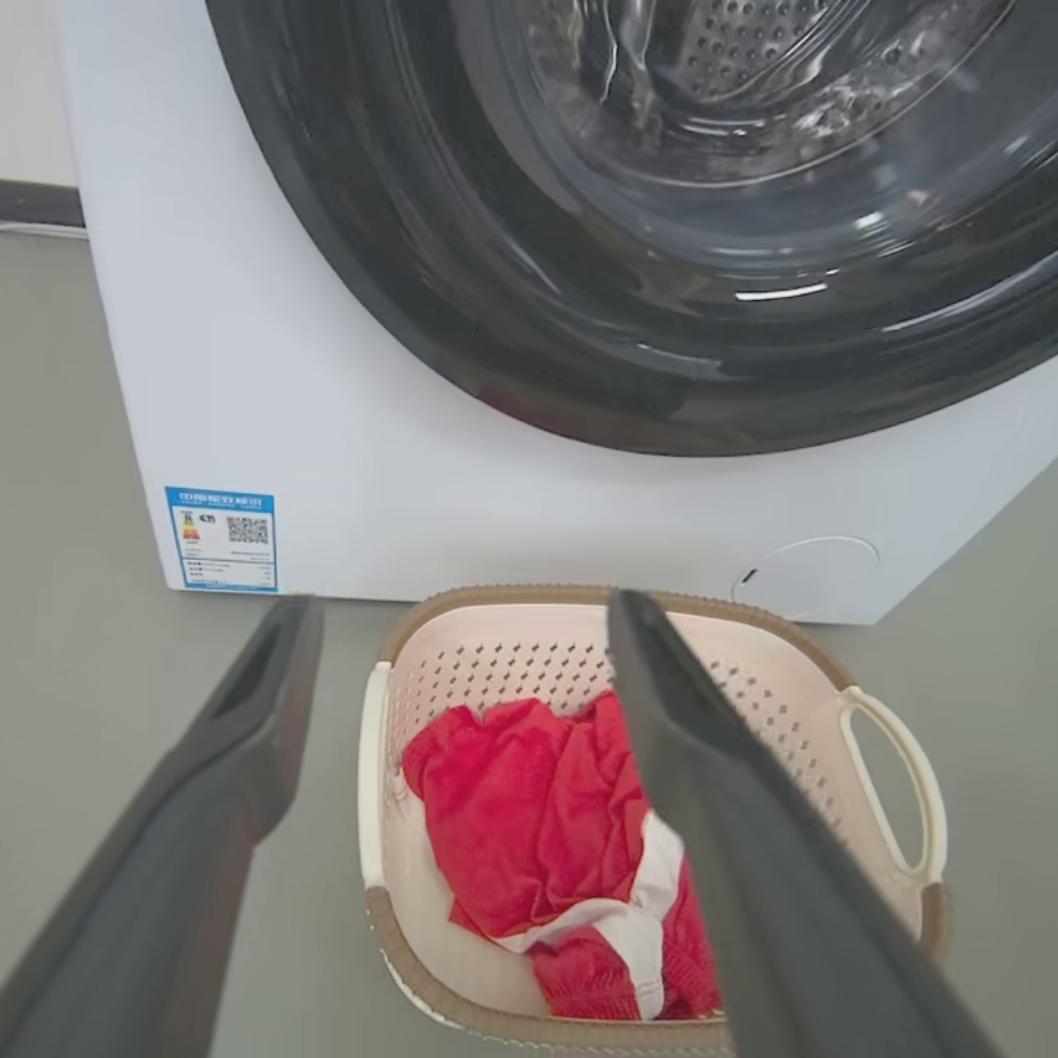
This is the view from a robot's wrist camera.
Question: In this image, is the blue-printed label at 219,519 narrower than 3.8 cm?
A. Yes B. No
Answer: B

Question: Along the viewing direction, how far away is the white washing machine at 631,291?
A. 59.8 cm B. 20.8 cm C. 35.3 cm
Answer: C

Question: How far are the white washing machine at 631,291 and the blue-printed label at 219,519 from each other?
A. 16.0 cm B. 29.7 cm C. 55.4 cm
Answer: B

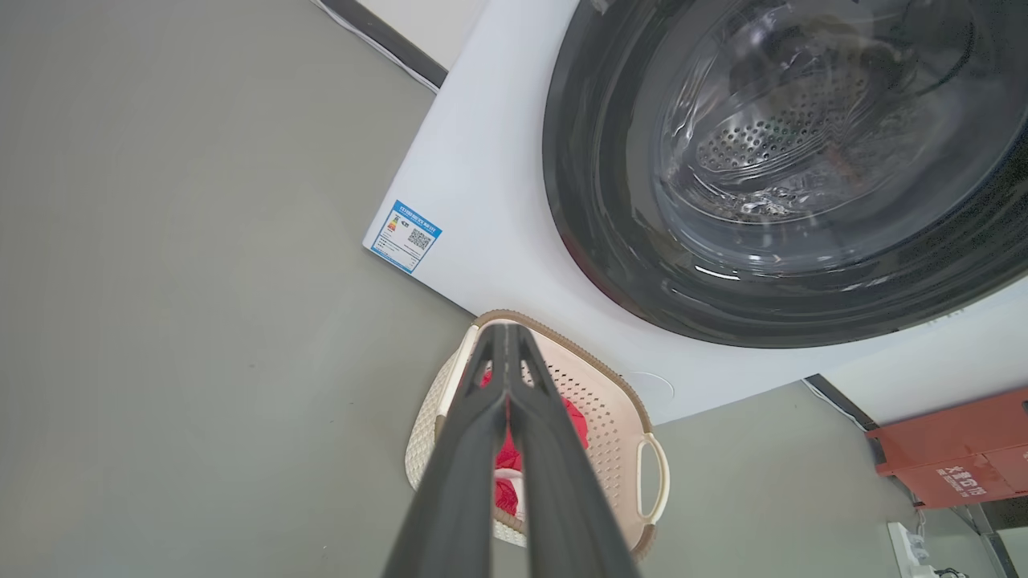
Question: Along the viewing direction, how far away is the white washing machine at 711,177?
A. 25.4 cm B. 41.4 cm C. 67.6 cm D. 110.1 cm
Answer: B

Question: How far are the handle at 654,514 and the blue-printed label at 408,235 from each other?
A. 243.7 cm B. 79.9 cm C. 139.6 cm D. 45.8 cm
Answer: D

